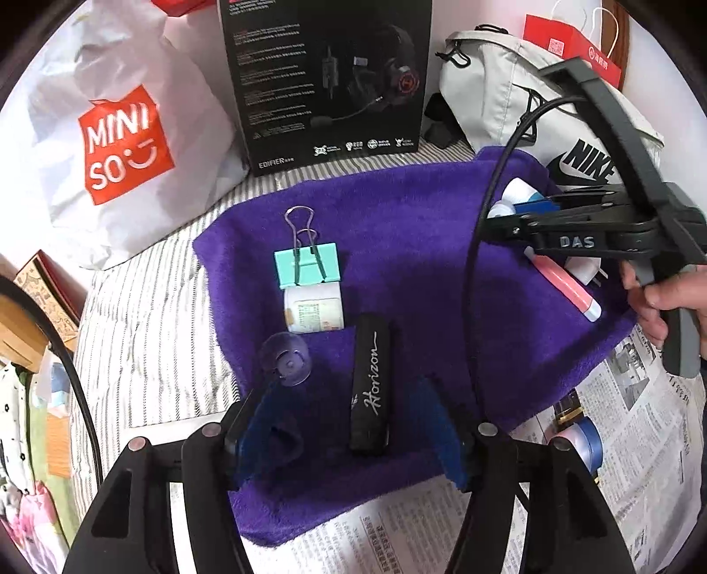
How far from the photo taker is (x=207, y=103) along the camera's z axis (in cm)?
16.7

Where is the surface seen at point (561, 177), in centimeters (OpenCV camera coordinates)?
(26.2, -16.1, 23.0)

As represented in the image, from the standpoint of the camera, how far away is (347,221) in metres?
0.214

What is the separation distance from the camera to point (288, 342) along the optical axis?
0.154m

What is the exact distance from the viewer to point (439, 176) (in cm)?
21.9

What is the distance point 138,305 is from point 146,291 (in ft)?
0.049

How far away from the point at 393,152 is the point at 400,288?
21.5 cm

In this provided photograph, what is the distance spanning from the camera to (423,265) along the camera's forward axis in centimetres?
19.2

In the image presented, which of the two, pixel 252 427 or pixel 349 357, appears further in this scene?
pixel 349 357

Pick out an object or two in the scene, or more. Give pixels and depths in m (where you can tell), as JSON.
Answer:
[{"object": "clear plastic suction cup", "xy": [286, 359]}, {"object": "mint-green metal binder clip", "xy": [308, 265], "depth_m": 0.178}, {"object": "small white cylindrical bottle", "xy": [314, 307], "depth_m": 0.146}, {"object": "fluffy purple towel", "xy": [397, 211], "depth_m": 0.221}]

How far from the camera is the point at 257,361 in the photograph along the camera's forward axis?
5.17 inches

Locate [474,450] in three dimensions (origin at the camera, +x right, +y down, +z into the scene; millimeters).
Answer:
(37, 43, 66)

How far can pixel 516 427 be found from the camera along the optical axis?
131 mm

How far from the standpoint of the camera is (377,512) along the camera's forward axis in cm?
11.3

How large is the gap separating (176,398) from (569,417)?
25.9cm

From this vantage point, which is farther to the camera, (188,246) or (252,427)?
(188,246)

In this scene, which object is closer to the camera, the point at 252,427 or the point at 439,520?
the point at 252,427

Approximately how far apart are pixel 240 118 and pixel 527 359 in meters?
0.326
